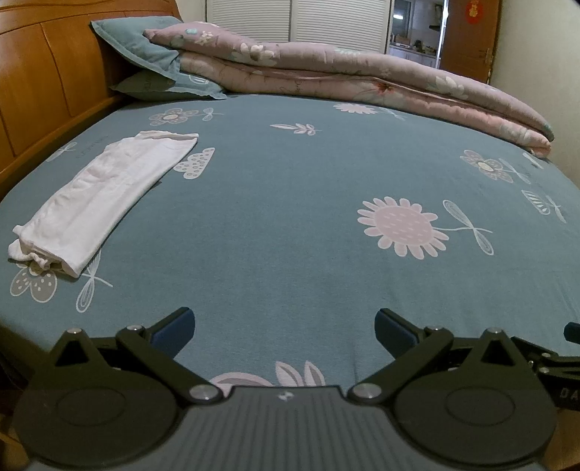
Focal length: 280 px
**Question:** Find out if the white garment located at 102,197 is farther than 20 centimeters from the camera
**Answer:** Yes.

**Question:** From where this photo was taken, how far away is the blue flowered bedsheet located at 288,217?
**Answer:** Approx. 41.0 centimeters.

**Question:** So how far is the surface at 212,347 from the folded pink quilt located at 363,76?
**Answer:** Approx. 99.0 centimeters.

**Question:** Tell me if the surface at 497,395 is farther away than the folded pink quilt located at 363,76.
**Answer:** No.

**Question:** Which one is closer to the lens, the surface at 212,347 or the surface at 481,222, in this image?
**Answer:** The surface at 212,347.

